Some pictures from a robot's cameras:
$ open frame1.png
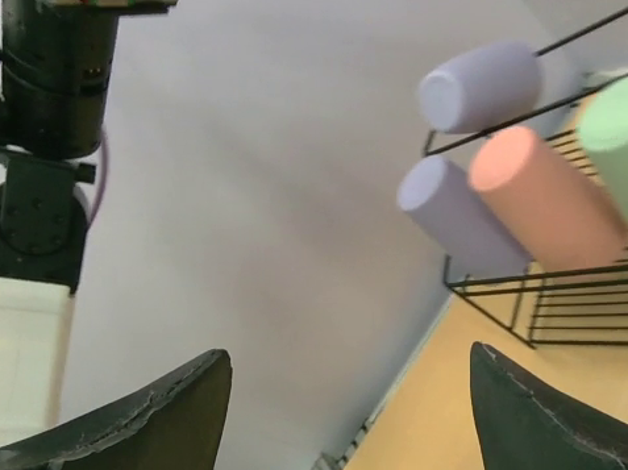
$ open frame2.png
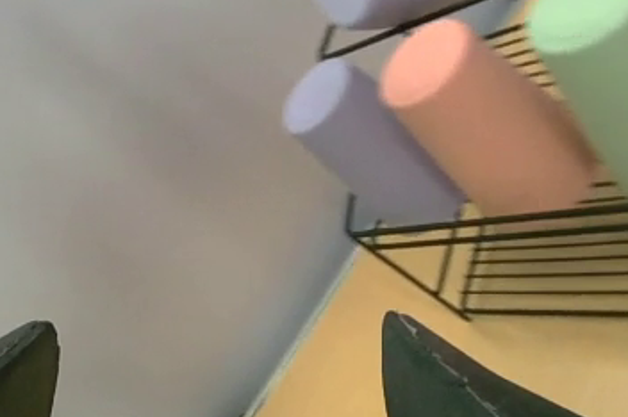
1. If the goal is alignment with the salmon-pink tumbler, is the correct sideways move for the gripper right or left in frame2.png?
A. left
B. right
B
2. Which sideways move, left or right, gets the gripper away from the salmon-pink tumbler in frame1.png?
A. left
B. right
A
